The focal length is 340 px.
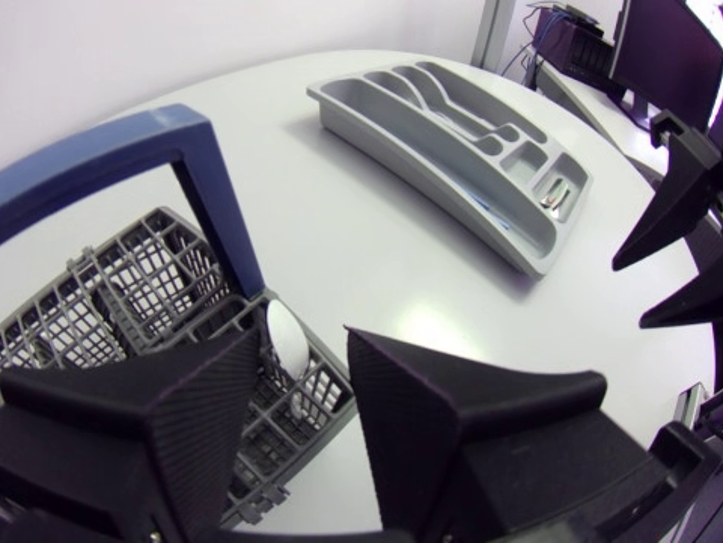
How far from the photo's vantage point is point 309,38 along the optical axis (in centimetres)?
60.6

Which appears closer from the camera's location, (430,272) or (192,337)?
(192,337)

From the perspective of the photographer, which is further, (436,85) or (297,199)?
(436,85)

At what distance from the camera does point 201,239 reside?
0.152 m

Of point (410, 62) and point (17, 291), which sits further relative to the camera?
point (410, 62)

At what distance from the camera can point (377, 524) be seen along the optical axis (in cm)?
18.8

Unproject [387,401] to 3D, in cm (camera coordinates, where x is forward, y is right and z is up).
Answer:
(7.4, 0.7, -3.0)

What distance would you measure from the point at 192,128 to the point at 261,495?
117 millimetres

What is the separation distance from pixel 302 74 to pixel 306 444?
0.609 metres

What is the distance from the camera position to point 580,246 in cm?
38.0

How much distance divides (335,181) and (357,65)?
38.3 centimetres

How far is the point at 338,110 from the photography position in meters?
0.376

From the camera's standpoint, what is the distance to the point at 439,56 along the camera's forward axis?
3.095ft

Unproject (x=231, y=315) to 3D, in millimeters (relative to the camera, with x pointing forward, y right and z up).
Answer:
(136, -55, -20)

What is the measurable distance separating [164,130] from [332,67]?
63.3 cm

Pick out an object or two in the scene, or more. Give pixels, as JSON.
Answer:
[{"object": "basket", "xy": [113, 287]}, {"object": "spoon", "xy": [291, 341]}]

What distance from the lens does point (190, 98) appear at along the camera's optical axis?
0.455 m

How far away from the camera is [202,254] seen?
0.510 feet
